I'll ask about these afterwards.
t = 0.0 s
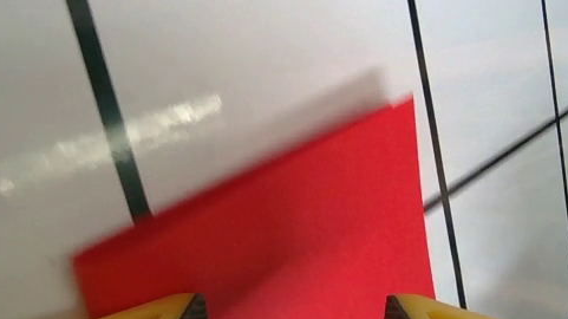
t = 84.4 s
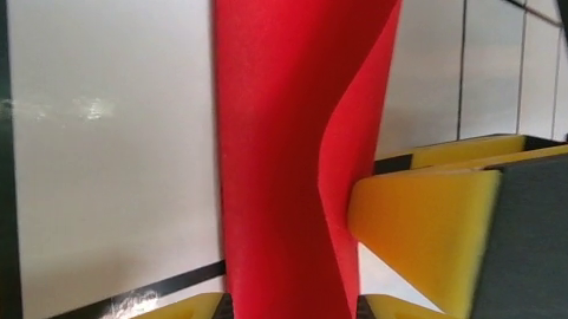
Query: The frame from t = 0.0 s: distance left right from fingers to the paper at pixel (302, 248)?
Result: Right: 2 millimeters.
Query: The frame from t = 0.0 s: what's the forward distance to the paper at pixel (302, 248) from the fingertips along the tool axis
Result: 25 millimeters.
